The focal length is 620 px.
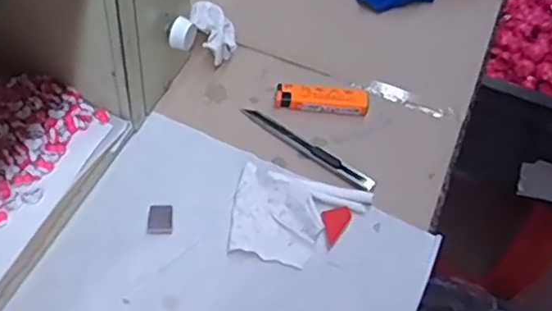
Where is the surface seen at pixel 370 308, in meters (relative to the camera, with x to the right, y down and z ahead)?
(0.067, 0.111, 0.452)

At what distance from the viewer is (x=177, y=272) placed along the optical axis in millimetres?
446

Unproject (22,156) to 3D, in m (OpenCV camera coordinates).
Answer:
(-0.198, 0.000, 0.460)

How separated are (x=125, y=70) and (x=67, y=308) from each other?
183 millimetres

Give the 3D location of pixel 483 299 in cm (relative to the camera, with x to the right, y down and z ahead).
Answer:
(34.1, 24.3, 107.0)

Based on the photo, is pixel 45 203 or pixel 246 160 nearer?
pixel 45 203

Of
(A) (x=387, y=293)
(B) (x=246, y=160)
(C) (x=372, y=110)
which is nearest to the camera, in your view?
(A) (x=387, y=293)

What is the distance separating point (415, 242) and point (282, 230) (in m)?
0.103

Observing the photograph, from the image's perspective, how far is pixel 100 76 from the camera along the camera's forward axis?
1.595ft

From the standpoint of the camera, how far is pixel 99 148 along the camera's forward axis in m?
0.489

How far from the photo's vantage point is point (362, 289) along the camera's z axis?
461mm

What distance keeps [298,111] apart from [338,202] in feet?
0.328

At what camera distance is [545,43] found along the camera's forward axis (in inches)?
35.27

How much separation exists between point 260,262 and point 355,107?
0.174 m

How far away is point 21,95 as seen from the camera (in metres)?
0.485

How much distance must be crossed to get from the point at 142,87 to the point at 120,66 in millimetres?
43

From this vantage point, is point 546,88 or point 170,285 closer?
point 170,285

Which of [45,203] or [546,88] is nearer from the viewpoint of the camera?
[45,203]

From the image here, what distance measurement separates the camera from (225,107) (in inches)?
21.75

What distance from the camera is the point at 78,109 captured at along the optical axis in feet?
1.624

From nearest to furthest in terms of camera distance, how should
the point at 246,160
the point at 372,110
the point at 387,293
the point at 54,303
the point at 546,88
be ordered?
the point at 54,303, the point at 387,293, the point at 246,160, the point at 372,110, the point at 546,88

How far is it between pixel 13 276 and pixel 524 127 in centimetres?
56.2

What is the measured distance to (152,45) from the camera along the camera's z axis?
50.4 centimetres
